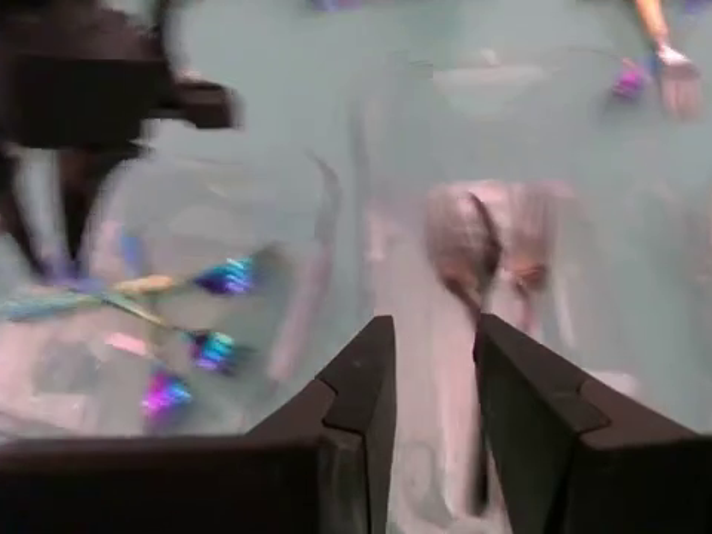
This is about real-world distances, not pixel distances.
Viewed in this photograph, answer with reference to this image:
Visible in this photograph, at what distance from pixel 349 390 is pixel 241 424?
0.251 m

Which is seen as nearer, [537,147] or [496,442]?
[496,442]

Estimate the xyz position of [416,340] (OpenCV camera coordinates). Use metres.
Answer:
(0.040, 0.048, 0.314)

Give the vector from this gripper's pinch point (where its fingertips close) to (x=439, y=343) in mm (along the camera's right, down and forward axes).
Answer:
(38, 31, 202)

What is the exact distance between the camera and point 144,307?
0.344 metres

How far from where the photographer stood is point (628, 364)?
0.290 metres

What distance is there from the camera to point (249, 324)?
1.089 ft

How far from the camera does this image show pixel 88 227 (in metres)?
0.247

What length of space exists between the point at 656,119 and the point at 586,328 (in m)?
0.203

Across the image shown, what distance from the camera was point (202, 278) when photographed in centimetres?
34.9

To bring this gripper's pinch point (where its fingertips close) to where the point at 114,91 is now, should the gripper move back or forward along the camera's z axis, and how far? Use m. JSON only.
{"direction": "forward", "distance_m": 0.067}

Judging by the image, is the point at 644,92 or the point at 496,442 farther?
the point at 644,92

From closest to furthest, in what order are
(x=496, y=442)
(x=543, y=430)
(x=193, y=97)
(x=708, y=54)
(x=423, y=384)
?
(x=543, y=430) → (x=496, y=442) → (x=193, y=97) → (x=423, y=384) → (x=708, y=54)

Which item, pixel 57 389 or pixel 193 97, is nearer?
pixel 193 97

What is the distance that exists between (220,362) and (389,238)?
14.4 centimetres

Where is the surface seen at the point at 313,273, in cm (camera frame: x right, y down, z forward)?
(-2.9, 0.5, 34.6)

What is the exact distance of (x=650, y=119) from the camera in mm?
382

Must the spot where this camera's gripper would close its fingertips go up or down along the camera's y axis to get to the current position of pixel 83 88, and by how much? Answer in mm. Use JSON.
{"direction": "up", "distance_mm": 80}

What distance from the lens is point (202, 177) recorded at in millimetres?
402

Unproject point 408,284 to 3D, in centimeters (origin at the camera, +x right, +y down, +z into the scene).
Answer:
(3.7, 1.2, 33.4)

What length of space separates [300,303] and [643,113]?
31.8cm

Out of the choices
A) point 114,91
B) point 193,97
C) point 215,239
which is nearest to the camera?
point 114,91

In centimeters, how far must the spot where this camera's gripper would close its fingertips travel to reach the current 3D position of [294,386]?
21.5

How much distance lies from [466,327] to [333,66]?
0.927ft

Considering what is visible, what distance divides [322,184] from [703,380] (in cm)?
29.2

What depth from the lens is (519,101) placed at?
40.7 cm

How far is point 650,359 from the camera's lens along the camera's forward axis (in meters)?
0.290
